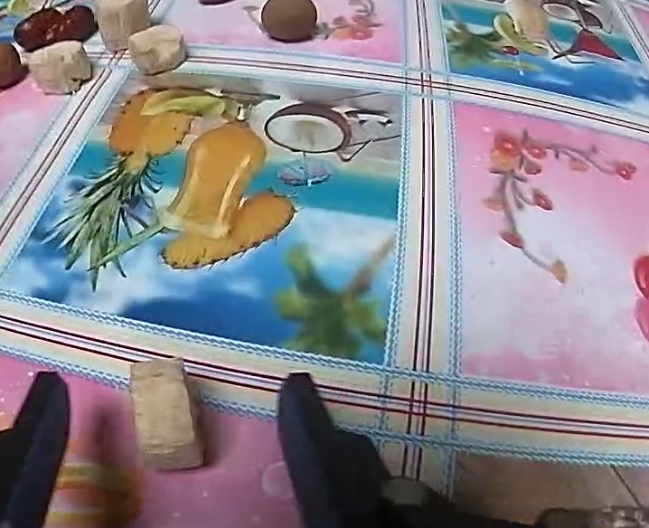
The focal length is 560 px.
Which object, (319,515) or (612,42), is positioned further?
(612,42)

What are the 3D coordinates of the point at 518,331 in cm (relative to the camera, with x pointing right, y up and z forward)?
(5.8, -2.0, 15.7)

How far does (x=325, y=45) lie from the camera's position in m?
0.240

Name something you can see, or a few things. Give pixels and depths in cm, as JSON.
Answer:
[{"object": "pale cut fruit chunk", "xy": [167, 414], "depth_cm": 11.2}, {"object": "desk", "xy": [524, 209], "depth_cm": 18.8}]

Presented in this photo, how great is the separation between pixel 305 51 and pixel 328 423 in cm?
18.2

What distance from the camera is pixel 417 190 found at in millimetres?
189

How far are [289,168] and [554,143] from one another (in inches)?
4.33

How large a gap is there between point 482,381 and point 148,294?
98 millimetres

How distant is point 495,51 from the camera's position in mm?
246

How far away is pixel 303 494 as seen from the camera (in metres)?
0.097

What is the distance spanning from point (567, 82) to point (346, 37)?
0.354ft

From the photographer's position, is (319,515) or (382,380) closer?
(319,515)

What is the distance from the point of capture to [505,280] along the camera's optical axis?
16.9 centimetres

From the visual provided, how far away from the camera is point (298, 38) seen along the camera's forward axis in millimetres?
240

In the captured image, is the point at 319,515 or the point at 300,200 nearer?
the point at 319,515

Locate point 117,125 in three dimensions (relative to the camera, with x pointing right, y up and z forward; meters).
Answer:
(-0.079, 0.055, 0.201)

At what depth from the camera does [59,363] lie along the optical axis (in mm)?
139

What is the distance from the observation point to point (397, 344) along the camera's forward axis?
15.2 cm
